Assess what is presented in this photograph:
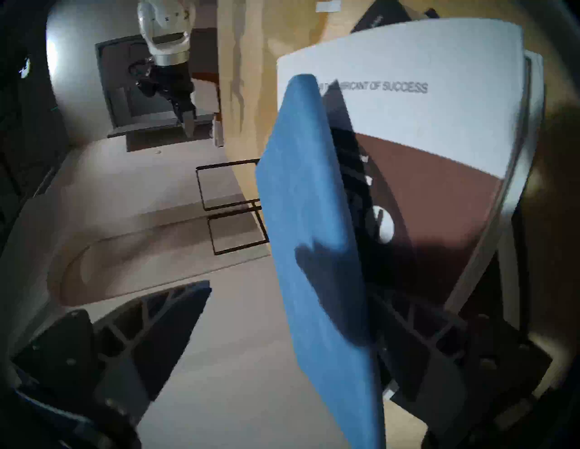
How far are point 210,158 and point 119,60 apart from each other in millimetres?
2305

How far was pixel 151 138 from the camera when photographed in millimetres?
3392

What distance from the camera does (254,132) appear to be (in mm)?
488

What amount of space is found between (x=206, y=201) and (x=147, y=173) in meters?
0.907

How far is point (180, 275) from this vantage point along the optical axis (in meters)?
1.634

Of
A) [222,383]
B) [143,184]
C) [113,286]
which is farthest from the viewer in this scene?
[143,184]

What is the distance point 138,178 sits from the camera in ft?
7.260

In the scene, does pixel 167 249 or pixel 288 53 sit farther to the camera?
pixel 167 249

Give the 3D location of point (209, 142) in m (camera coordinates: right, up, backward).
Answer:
(-1.180, 1.256, -3.347)

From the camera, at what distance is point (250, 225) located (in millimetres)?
2080

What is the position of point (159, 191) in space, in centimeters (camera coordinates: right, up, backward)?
(-122.6, 30.8, -206.8)

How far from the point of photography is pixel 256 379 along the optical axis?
116.3cm

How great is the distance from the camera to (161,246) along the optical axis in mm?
1821

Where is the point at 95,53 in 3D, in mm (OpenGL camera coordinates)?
(-2805, 2515, -2405)

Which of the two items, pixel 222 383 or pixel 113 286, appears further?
pixel 113 286

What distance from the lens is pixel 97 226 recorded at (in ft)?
5.572

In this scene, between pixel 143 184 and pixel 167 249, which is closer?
pixel 167 249

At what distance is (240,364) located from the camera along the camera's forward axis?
47.88 inches

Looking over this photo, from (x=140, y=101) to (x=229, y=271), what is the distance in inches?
219.23

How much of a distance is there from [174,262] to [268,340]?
968 mm

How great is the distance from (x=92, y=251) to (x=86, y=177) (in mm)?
1552

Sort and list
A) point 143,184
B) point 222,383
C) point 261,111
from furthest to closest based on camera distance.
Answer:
point 143,184 > point 222,383 > point 261,111

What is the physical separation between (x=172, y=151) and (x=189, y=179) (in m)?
1.237
